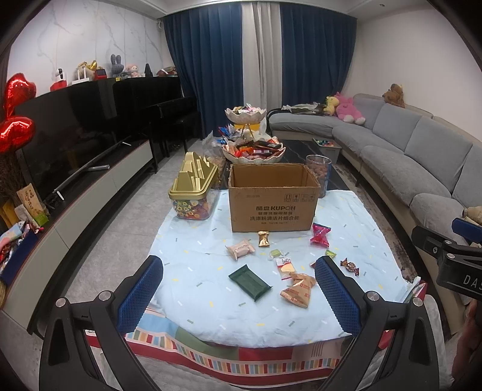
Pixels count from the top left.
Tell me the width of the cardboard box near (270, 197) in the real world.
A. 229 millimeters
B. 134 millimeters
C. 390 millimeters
A. 229 millimeters
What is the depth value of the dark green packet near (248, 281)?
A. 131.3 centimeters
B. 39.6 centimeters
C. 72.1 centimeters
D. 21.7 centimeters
B. 39.6 centimeters
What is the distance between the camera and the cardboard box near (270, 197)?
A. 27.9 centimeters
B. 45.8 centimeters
B. 45.8 centimeters
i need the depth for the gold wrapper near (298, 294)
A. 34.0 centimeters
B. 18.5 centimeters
A. 34.0 centimeters
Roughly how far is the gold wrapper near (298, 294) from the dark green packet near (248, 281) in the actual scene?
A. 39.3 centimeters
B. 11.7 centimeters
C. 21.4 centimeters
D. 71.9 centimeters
B. 11.7 centimeters
